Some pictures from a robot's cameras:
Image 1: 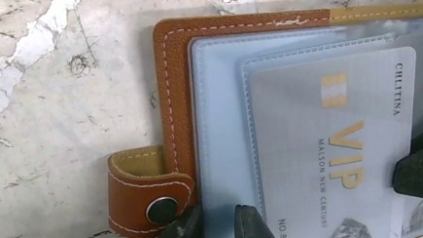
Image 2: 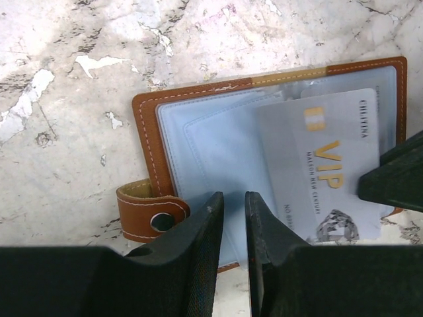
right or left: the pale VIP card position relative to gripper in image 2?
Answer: Right
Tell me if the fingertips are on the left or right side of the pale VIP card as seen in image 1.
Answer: Left
